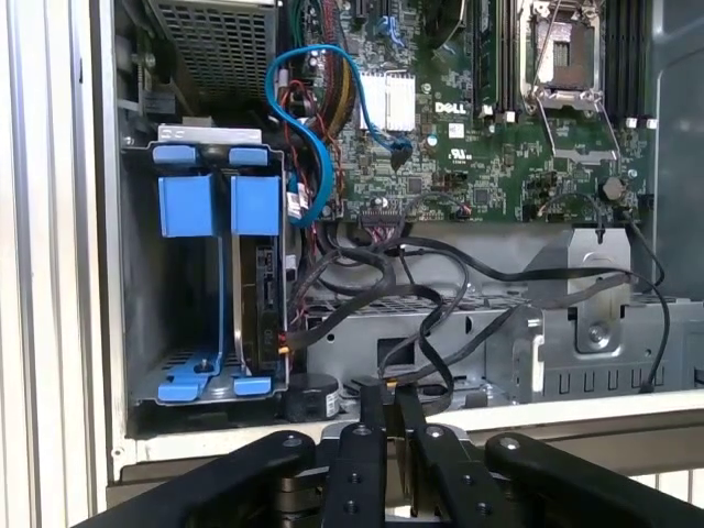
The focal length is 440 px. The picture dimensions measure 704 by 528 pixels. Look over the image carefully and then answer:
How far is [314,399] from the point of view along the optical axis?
218 millimetres

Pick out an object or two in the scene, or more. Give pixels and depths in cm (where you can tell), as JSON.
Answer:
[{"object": "disk", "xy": [264, 285], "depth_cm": 20.3}, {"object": "blue cable", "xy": [325, 169]}]

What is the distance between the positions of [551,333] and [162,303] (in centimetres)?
24.8

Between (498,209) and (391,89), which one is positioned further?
(498,209)

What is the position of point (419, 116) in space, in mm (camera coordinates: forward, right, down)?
(348, 55, -123)

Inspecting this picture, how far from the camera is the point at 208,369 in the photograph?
22.2cm

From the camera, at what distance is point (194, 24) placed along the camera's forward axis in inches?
7.76

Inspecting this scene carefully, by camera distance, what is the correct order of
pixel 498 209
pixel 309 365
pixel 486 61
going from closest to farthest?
pixel 309 365, pixel 486 61, pixel 498 209

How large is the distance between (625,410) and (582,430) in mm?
26

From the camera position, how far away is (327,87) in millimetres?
275

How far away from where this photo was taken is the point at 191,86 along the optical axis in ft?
0.859

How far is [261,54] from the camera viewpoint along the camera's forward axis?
22.8 cm

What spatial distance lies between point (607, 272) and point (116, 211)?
0.282m

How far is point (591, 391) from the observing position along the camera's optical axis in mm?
296

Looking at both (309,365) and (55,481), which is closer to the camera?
(309,365)

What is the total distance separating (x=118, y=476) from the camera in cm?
17.7

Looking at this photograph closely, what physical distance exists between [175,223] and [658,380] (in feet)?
1.090

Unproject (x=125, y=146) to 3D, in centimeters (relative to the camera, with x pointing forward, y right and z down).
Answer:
(18.4, -9.6, -5.2)
